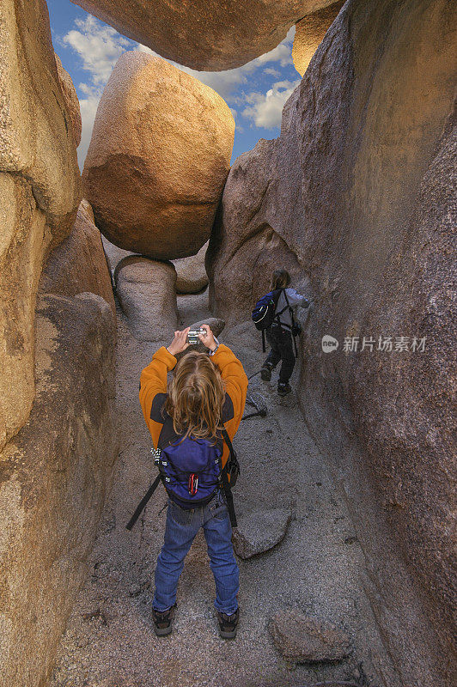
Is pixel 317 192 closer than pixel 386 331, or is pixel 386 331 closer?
pixel 386 331

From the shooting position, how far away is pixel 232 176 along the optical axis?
5203 mm

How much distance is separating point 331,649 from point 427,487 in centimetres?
85

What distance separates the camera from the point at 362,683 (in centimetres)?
165

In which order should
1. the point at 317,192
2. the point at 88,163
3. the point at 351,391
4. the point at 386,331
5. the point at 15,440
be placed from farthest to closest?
the point at 88,163, the point at 317,192, the point at 351,391, the point at 386,331, the point at 15,440

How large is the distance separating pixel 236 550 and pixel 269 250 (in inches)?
125

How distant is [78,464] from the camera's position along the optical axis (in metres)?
2.12

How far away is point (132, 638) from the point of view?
70.2 inches

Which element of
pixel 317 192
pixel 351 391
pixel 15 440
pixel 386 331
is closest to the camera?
pixel 15 440

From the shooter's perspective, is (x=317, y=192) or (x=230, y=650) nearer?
(x=230, y=650)

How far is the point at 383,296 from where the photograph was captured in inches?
81.1

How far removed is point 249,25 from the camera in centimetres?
220

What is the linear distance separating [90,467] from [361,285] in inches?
74.5

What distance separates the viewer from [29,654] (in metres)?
1.46

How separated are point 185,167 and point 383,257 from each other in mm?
3650

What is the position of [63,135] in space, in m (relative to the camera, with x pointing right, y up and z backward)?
(-0.93, 1.18, -2.28)

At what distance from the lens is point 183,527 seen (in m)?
1.68

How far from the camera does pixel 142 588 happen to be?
202 centimetres

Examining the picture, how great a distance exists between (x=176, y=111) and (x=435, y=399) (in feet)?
15.1

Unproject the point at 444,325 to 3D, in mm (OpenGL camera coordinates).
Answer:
(815, 70, -1516)

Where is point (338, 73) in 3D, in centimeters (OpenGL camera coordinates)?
(78, 192, -286)

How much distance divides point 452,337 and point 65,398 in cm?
175

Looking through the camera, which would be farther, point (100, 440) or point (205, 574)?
point (100, 440)
